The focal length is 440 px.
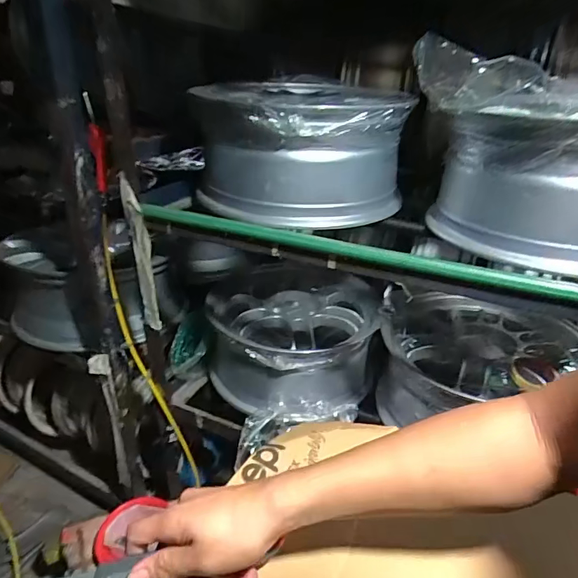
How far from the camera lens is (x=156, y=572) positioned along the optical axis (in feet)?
1.160

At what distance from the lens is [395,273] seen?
2.283 ft

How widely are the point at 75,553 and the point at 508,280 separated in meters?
1.291

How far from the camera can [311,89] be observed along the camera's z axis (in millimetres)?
1085

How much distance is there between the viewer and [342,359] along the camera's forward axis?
3.429 ft

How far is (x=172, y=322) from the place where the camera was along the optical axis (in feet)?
4.636

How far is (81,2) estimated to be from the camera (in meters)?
0.833

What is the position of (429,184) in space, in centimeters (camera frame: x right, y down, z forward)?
(51.6, -38.2, 160.7)

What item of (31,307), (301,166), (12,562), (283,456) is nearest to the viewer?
(283,456)

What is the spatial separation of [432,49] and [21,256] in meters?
1.180

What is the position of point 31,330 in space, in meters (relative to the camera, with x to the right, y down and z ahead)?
(-0.740, 0.118, 1.261)

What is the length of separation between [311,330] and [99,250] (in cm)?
54.8

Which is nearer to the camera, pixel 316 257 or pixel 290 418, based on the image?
pixel 316 257

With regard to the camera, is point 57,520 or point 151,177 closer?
point 57,520

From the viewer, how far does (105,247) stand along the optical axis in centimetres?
103.1

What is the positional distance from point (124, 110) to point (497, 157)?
0.633 metres

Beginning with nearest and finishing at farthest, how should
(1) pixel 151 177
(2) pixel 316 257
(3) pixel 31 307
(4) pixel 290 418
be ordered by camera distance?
(2) pixel 316 257, (4) pixel 290 418, (3) pixel 31 307, (1) pixel 151 177

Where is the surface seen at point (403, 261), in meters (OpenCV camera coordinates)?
(0.176, -0.041, 0.673)

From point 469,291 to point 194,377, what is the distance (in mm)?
851

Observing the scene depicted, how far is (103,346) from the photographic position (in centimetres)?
112.9

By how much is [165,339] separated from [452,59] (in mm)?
1059

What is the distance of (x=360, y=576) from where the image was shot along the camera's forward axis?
39.9cm
